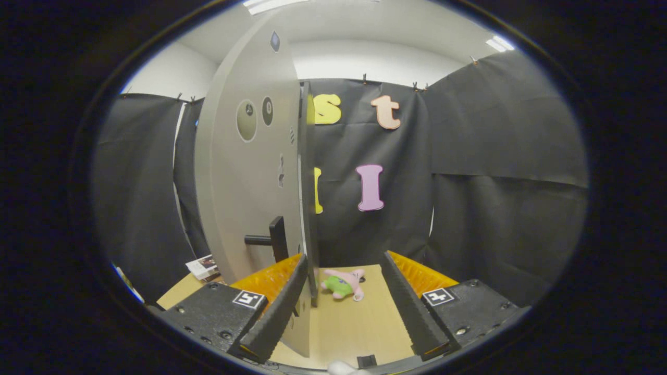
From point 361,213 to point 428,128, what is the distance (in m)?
0.795

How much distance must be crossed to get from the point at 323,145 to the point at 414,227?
854mm

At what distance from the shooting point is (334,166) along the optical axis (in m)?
1.003

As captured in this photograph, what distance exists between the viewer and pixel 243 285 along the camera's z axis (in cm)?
8.3

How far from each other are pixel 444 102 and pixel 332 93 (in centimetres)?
73.1

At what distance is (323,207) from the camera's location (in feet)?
3.371

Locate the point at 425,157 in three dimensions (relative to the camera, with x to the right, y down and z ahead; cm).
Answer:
(56.8, -23.9, 97.3)

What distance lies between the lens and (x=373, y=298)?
60.8 cm

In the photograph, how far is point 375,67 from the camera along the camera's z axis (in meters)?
0.917

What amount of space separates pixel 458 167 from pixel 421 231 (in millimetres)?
561

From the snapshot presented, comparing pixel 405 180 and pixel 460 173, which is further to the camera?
pixel 405 180

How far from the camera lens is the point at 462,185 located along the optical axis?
0.721m

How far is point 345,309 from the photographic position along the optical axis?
53.5 centimetres

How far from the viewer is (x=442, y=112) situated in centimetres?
77.0

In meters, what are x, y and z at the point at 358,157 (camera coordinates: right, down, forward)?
(0.120, -0.226, 0.999)

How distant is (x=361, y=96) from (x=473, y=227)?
1145 millimetres

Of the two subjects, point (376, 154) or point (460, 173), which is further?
point (376, 154)

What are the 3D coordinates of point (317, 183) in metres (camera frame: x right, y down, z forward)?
(-0.126, -0.041, 1.013)

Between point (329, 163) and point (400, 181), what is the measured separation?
1.506 ft

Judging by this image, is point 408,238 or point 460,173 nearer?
point 460,173

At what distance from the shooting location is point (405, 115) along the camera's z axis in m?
0.952
